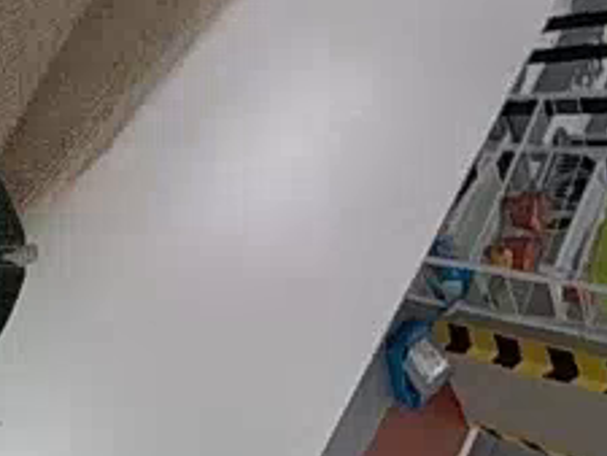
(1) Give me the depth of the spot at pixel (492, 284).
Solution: 1875 millimeters.
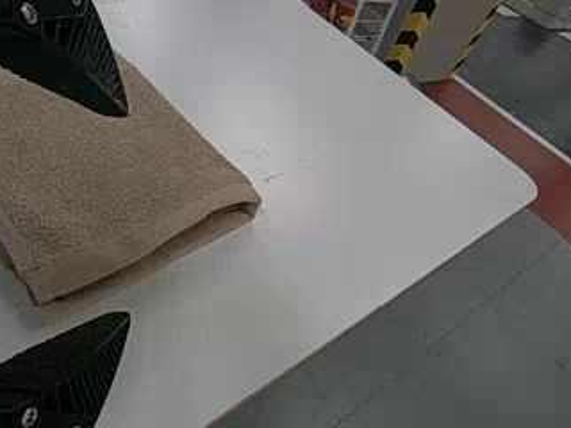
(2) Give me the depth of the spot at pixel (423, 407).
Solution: 1092 millimeters.
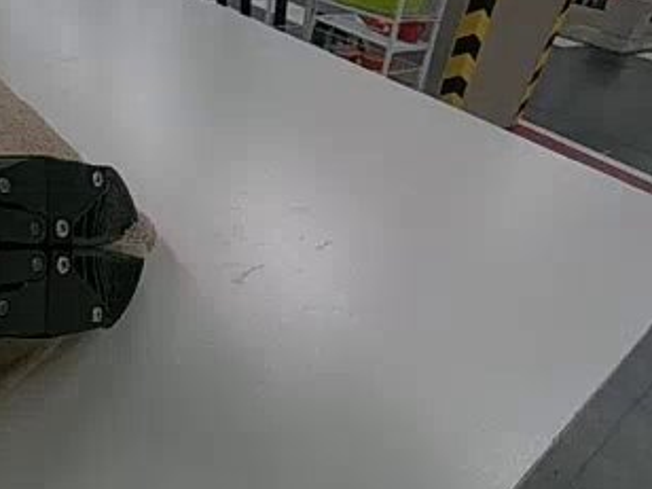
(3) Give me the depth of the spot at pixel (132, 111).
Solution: 347 millimeters.
